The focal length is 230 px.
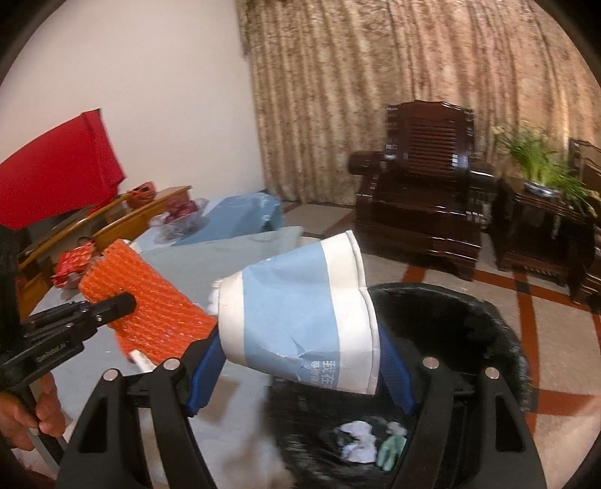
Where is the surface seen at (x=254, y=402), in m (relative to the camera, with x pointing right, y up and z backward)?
(-0.057, -0.179, -0.238)

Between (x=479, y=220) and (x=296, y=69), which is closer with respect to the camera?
(x=479, y=220)

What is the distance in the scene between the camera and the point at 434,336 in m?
0.334

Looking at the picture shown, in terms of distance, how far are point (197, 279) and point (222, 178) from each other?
78.41 inches

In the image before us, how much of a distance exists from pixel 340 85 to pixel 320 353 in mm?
2308

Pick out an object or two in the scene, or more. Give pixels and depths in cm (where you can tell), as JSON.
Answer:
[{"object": "white crumpled wad", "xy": [357, 440]}, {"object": "black plastic liner", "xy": [470, 312], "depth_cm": 27.8}, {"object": "crumpled blue-and-white paper cup", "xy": [301, 312], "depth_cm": 10.2}]

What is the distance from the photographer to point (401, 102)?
1.432m

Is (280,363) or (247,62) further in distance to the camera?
(247,62)

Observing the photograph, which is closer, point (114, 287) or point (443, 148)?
point (114, 287)

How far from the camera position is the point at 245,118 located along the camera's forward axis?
2.251m

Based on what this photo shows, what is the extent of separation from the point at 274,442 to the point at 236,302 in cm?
20.7

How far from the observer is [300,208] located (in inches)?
95.22

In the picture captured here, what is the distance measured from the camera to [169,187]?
176.2cm

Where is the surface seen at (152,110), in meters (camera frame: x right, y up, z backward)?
(-1.278, 1.263, -1.385)

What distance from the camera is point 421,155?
1.427m

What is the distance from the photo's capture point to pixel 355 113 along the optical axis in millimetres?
1780

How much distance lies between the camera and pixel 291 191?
259.2cm

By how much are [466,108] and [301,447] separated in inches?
76.41
